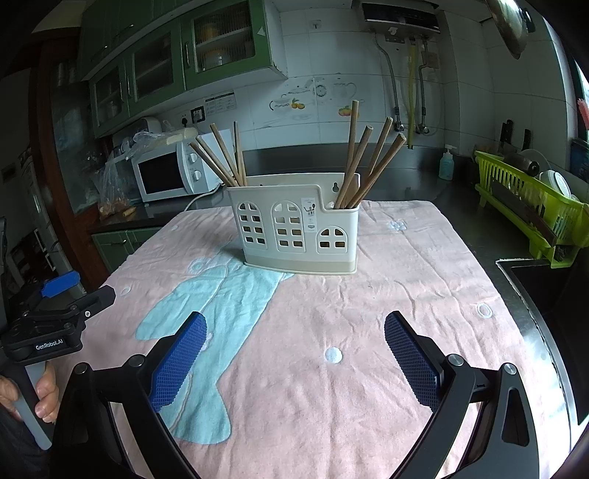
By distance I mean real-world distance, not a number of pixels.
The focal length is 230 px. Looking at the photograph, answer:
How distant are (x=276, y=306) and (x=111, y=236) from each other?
1.061 metres

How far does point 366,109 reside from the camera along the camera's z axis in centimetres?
89.0

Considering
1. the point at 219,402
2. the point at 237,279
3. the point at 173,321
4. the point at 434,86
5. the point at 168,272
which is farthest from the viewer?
the point at 434,86

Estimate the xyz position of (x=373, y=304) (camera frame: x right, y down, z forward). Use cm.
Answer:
(10.7, 7.2, 28.4)

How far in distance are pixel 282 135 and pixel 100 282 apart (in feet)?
4.419

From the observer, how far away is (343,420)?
0.542ft

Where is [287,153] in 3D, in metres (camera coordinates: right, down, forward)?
(-0.031, -0.483, 1.062)

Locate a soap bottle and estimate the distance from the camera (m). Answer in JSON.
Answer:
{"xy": [446, 163], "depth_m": 0.776}

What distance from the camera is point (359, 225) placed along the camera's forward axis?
474 millimetres

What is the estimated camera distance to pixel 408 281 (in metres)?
0.311

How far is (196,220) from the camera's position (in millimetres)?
606

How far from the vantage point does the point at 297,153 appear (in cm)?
105.2

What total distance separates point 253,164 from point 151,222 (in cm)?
60.0

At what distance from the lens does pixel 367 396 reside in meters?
0.182

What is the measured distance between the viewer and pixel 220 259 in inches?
16.59

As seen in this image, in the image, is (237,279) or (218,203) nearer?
(237,279)

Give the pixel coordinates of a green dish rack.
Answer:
(533, 206)

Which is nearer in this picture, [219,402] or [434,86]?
[219,402]

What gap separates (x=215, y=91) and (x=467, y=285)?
47.99 inches
